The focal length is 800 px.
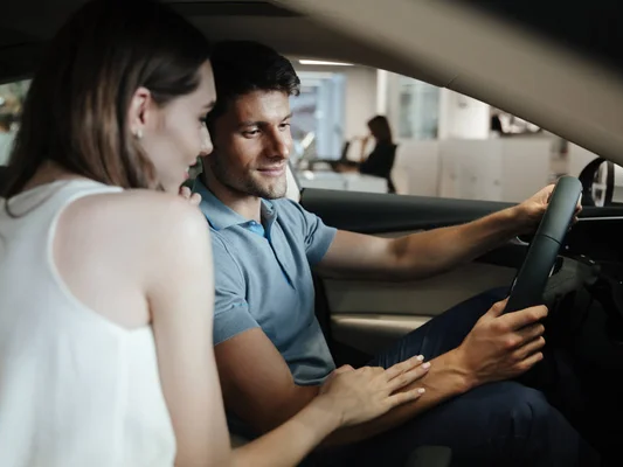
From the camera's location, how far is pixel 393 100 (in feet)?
33.0

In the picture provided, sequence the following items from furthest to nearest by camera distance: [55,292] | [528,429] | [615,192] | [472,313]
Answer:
[615,192]
[472,313]
[528,429]
[55,292]

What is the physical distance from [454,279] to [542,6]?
3.66 ft

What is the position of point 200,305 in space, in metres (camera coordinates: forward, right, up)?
(0.81, -0.11, -0.07)

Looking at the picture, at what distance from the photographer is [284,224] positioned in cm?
157

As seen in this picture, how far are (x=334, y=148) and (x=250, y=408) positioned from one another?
11.1 m

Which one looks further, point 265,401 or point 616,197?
point 616,197

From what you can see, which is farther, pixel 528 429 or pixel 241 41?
pixel 241 41

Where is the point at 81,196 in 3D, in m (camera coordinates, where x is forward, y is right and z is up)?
(0.80, -0.23, 0.04)

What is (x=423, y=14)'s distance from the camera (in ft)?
2.86

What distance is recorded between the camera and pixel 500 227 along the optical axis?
1622 millimetres

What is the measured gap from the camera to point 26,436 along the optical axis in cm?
80

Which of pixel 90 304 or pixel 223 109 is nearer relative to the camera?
pixel 90 304

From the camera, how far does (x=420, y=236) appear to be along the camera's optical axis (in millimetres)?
1760

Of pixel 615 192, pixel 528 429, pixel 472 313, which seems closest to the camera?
pixel 528 429

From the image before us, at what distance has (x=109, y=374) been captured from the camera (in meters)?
0.78

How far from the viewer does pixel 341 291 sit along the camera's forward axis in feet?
6.48

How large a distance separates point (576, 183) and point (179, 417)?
30.6 inches

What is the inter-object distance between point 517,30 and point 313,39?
0.62 m

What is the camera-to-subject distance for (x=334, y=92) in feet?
35.7

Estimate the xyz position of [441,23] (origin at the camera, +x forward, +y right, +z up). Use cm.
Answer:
(88, 14, 23)

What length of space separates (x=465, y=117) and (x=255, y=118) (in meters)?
4.27

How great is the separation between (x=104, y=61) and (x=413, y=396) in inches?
25.6
